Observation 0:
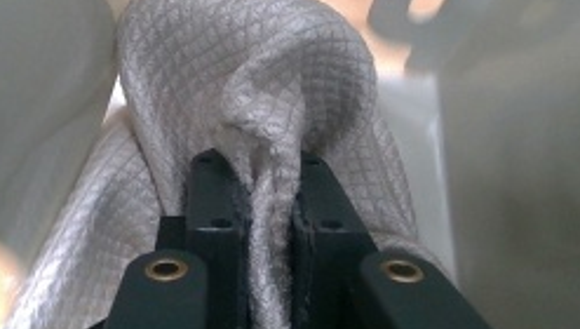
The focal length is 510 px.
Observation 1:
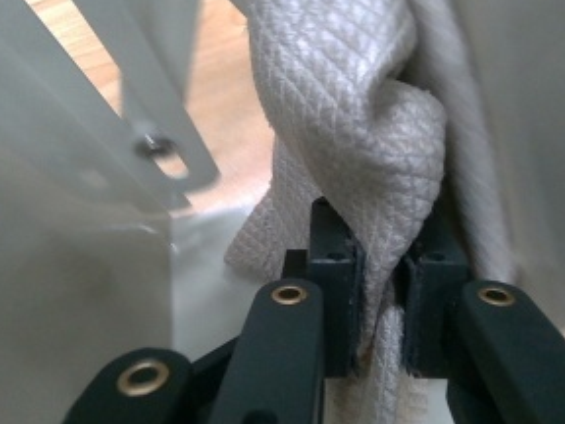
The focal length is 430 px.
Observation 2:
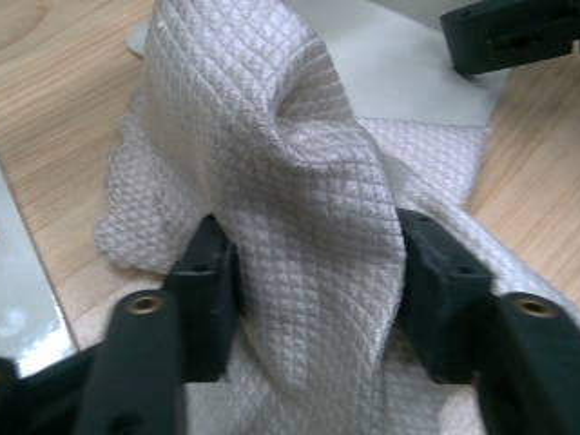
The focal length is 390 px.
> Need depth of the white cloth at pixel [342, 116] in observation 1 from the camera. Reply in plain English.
Close to 7.4 cm.
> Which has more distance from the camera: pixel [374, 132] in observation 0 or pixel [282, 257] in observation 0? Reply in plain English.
Pixel [374, 132] in observation 0 lies farther out.
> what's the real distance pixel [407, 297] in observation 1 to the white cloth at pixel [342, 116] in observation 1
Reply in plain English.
I get 3.6 cm.
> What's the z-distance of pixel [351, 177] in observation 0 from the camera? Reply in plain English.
It's 10.5 cm away.
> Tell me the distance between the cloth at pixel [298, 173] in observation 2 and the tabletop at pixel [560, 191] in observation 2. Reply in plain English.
Straight line: 11.0 cm.
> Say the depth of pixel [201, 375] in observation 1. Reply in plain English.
Maybe 6.5 cm.
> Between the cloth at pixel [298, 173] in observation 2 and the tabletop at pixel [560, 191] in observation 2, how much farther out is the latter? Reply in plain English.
Roughly 6.2 cm.
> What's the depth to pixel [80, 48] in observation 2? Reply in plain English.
It's roughly 15.0 cm from the lens.
